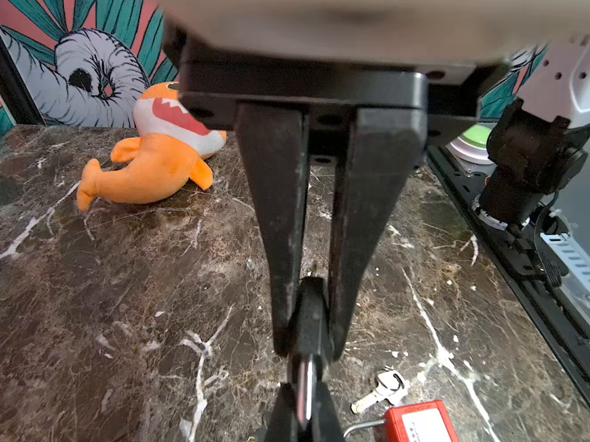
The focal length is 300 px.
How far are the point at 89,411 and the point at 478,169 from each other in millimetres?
582

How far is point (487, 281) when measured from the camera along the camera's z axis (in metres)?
0.340

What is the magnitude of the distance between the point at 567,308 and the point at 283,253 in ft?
1.273

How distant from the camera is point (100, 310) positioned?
11.55 inches

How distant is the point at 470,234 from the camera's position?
1.297 ft

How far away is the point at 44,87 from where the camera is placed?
56.8 cm

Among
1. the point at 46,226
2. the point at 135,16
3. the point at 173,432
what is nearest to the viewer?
the point at 173,432

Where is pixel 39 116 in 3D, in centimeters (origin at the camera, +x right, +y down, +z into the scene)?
(-48.9, -18.6, 59.1)

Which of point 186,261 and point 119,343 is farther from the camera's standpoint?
point 186,261

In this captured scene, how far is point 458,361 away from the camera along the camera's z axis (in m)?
0.271

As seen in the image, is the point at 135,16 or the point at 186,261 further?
the point at 135,16

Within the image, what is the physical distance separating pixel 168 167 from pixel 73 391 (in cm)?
24.4

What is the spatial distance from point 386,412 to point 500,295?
19.9cm

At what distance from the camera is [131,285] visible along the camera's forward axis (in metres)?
0.315

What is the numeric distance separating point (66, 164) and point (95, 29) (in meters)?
0.229

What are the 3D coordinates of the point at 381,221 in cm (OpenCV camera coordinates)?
(2.5, 0.0, 8.6)

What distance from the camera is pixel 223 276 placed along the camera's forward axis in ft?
1.077

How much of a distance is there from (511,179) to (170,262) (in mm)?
414

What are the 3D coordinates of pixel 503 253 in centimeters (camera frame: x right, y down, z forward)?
(25.7, 3.7, 35.9)

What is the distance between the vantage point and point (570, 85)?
28.3 centimetres

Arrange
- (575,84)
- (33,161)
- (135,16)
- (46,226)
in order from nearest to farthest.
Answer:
(575,84), (46,226), (33,161), (135,16)

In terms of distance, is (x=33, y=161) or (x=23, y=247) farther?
(x=33, y=161)

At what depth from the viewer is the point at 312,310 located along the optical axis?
9.9 centimetres
